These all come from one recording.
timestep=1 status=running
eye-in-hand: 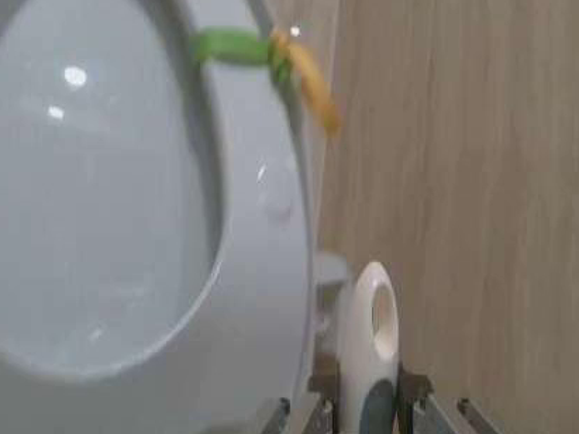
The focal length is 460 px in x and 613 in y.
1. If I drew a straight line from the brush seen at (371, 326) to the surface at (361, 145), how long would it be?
26.3 in
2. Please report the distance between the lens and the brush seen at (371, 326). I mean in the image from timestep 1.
7.8 in
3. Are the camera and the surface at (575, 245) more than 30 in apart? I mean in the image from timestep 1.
no
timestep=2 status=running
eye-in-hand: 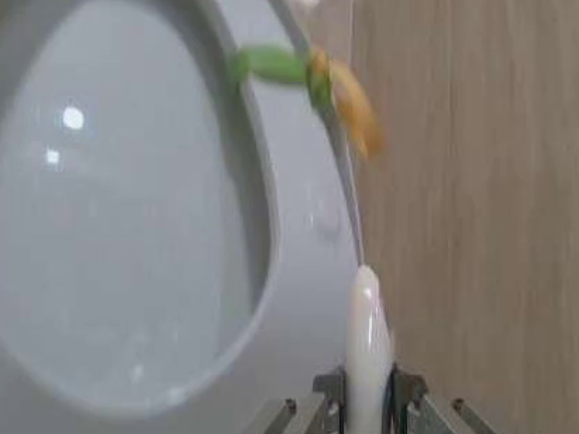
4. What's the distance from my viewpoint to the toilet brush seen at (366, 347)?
7.8 in
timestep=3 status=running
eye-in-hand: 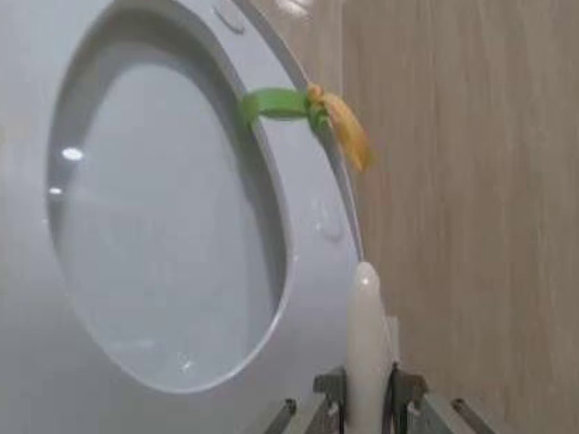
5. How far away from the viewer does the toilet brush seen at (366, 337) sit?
7.9 in
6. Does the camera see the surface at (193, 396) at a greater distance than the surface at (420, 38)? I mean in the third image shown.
no
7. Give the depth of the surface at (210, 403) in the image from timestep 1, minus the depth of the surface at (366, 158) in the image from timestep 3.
-6.4 in
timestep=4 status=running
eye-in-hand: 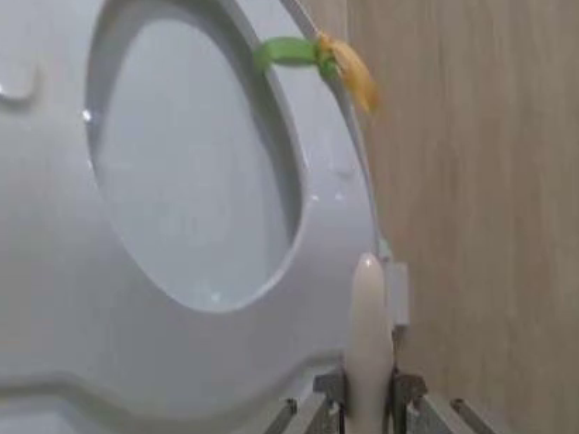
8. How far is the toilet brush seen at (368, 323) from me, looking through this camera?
7.9 in
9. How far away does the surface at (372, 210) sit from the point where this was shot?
19.6 in
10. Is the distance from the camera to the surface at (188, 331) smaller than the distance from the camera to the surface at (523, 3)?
yes
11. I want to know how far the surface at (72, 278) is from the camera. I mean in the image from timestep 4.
12.9 in
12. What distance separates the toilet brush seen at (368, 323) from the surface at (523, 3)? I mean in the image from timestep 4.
25.8 in
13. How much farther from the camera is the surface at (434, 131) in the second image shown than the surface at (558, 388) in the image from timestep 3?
7.0 in
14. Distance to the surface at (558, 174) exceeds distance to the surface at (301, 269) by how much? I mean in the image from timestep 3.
6.5 in
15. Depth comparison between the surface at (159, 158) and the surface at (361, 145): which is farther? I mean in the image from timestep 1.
the surface at (361, 145)
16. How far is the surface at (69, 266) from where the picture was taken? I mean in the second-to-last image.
15.5 in
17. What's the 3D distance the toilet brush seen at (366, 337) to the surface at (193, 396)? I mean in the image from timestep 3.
7.6 in
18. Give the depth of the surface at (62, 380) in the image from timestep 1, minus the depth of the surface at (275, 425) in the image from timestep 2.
6.2 in
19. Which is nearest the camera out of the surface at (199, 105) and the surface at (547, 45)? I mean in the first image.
the surface at (199, 105)
